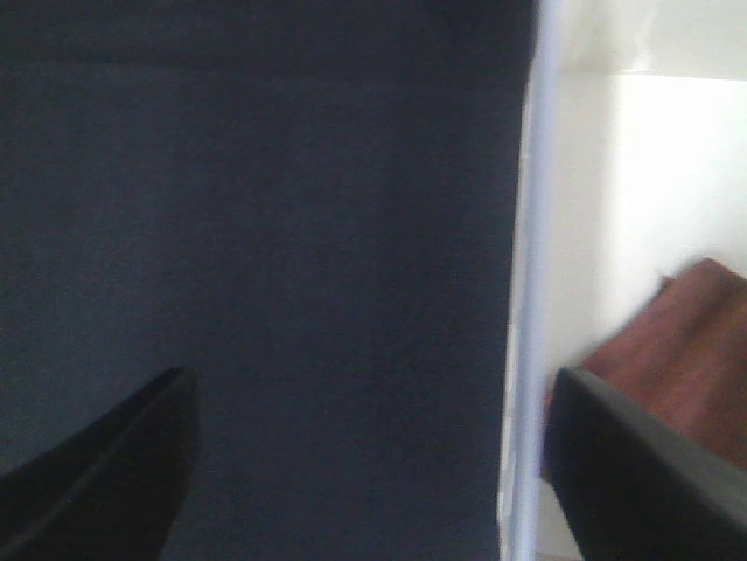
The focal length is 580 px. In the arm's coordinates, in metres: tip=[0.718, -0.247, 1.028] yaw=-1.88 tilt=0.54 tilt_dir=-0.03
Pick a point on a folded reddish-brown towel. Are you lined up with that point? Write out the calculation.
Folded reddish-brown towel: pixel (677, 352)
Going straight down, the gripper lands at: (431, 368)
Offset right in the picture ≈ 0.155 m
Offset up in the picture ≈ 0.012 m
Picture right, in the arm's axes = (cos(yaw), sin(yaw)) = (cos(-1.88), sin(-1.88)) = (-0.304, -0.953)
Picture up, in the arm's axes = (-sin(yaw), cos(yaw)) = (0.953, -0.304)
Move = offset right × picture right + offset up × picture up = 0.155 × (-0.304, -0.953) + 0.012 × (0.953, -0.304) = (-0.036, -0.151) m
New position = tip + move = (0.718, -0.247) + (-0.036, -0.151) = (0.682, -0.398) m
Length of the move = √((-0.036)² + (-0.151)²) = 0.155 m
Lined up (within 0.02 m)? 0.155 ≥ 0.02, so no
